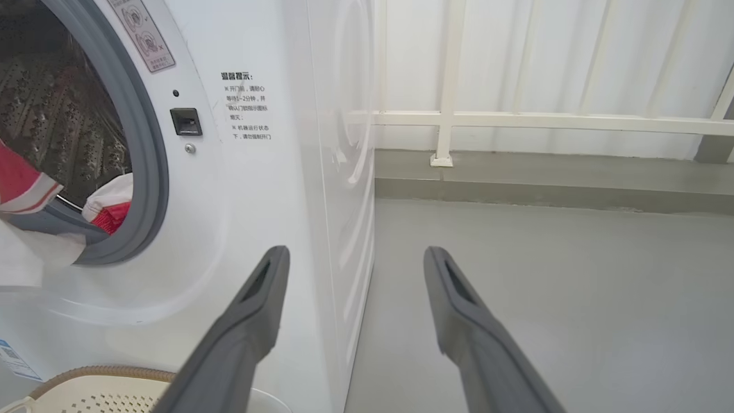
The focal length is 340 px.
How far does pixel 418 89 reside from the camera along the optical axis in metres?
1.069

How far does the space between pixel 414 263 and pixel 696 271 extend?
61.6cm

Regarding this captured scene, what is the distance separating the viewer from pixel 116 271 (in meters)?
0.371

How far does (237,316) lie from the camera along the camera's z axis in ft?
0.235

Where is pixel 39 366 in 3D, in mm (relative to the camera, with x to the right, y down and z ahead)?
(-518, 255, 491)

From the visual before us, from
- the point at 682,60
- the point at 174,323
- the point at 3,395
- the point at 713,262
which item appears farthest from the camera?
the point at 682,60

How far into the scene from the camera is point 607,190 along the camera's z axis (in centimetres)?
98.7

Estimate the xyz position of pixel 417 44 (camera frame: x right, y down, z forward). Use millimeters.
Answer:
(149, -481, 1003)

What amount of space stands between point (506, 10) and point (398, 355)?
950 millimetres

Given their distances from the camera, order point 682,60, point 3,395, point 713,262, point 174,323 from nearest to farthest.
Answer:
point 174,323, point 3,395, point 713,262, point 682,60

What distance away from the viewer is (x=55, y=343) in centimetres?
44.2

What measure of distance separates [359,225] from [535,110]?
859mm

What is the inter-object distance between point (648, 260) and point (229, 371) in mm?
1010

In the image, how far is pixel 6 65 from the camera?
0.398 m

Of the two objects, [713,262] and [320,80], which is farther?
[713,262]

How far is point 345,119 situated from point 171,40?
17.9cm

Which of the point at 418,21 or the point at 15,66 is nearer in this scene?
the point at 15,66

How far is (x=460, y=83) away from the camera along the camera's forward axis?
107.6cm

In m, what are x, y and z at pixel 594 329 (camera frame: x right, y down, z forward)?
(0.419, 0.226, 0.650)

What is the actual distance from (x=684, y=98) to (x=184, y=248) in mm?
1370

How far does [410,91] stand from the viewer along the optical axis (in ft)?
3.526

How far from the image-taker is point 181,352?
1.295 feet

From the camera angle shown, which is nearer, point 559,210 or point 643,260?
point 643,260
